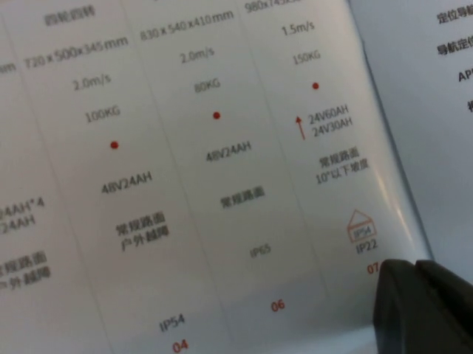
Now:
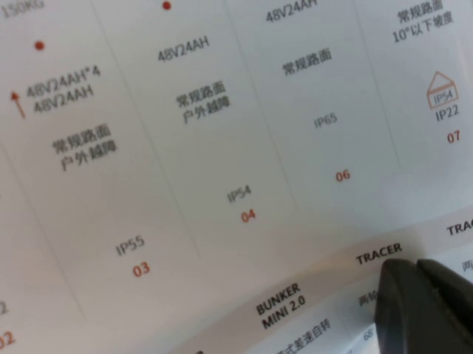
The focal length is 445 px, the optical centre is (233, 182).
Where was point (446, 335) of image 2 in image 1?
on the gripper
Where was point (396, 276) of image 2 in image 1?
on the gripper
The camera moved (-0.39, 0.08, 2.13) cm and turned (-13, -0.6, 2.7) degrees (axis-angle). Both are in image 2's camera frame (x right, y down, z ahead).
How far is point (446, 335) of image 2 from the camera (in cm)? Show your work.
In image 1: it moves with the camera, so can't triangulate
Estimated depth ≈ 7.8 cm
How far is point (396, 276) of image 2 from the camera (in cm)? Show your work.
In image 1: it moves with the camera, so can't triangulate
Estimated depth ≈ 10.4 cm
